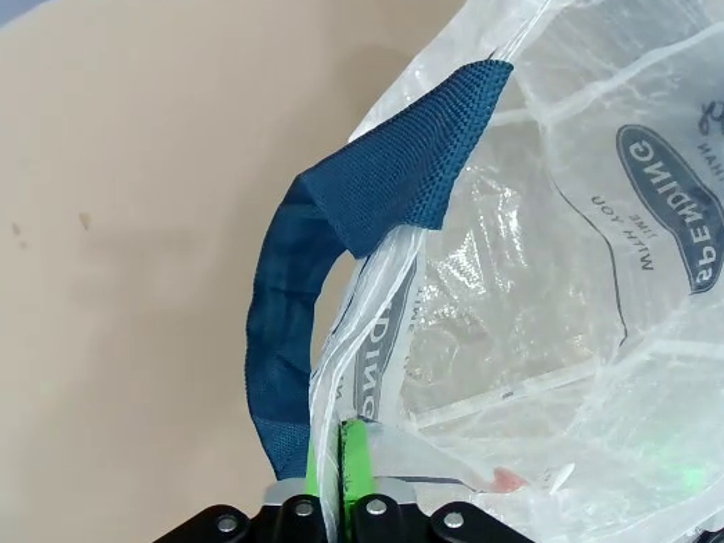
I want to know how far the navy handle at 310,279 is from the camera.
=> 5.7 inches
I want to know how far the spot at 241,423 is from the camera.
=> 14.2 inches
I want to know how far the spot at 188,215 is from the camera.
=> 13.8 inches
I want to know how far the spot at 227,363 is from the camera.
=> 14.1 inches
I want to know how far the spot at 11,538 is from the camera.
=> 11.9 inches
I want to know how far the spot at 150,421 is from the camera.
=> 13.5 inches
